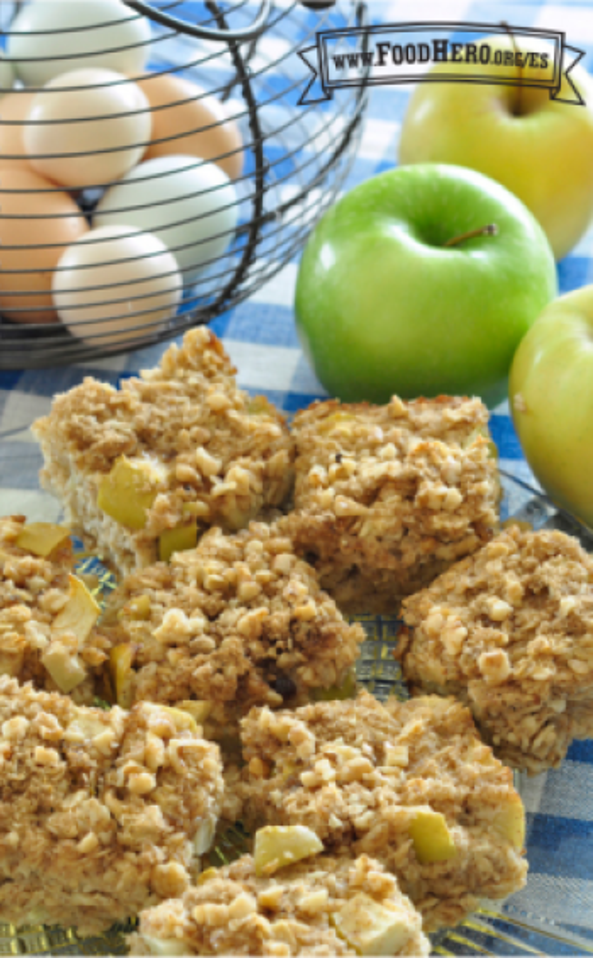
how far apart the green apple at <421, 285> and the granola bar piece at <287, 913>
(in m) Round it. The distance is about 0.20 m.
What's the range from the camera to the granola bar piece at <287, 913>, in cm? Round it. The granola bar piece at <287, 913> sits about 34 cm away.
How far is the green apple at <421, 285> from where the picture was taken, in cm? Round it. Around 46 cm.
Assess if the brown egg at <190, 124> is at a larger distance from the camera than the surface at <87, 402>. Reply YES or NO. YES
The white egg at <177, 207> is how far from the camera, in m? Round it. Its depth is about 0.50 m.
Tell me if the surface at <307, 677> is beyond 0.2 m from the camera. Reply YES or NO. YES
